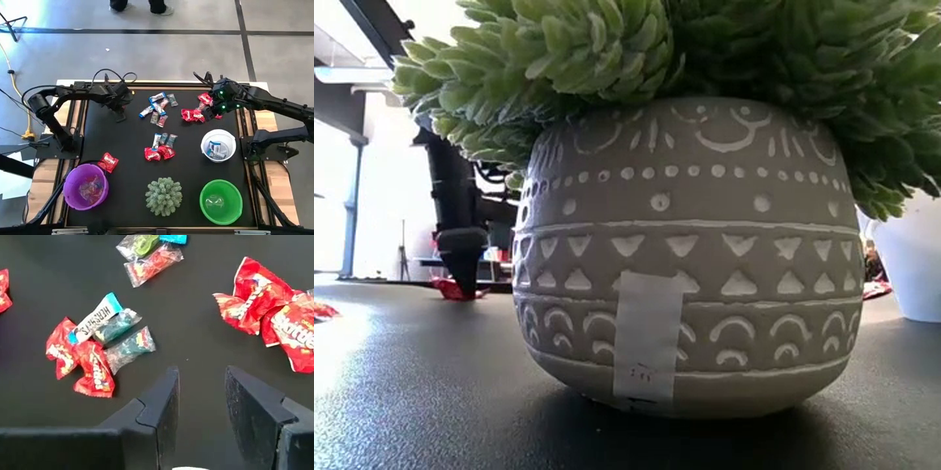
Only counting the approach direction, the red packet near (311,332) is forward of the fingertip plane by five inches.
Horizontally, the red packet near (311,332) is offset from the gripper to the right.
